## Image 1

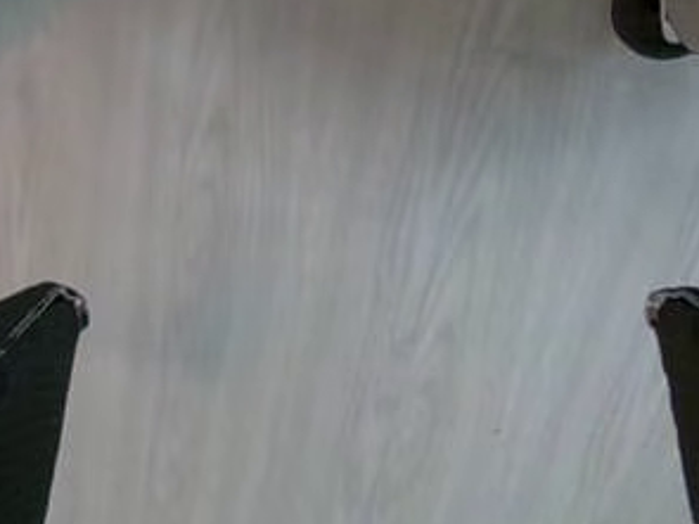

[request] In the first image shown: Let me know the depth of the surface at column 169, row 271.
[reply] 68.1 cm
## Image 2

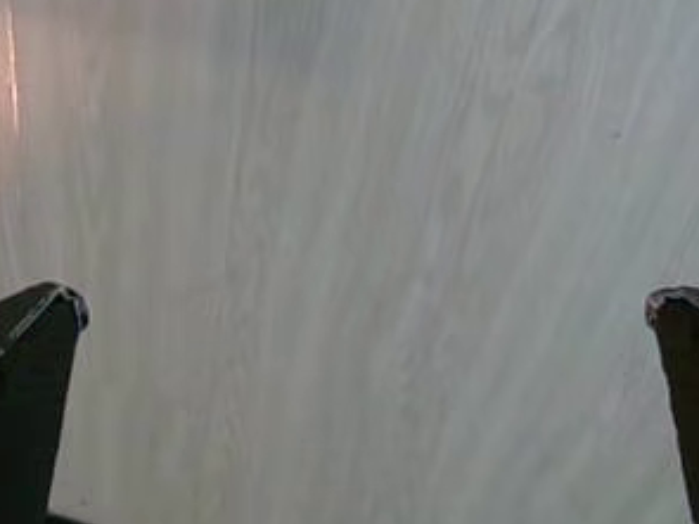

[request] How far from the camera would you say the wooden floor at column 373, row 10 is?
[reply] 62.1 cm
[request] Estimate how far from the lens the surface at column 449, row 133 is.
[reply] 67.3 cm
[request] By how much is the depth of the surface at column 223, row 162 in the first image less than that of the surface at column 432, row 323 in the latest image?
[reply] 15.7 cm
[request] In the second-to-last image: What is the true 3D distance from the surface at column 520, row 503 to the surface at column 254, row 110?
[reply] 37.8 cm
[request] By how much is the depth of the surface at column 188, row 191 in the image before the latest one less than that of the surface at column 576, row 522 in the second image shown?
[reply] 27.0 cm
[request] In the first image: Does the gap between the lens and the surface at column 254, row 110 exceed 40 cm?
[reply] yes
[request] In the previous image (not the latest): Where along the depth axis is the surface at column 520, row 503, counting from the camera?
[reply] 76.4 cm
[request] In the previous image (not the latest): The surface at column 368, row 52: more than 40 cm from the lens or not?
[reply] yes
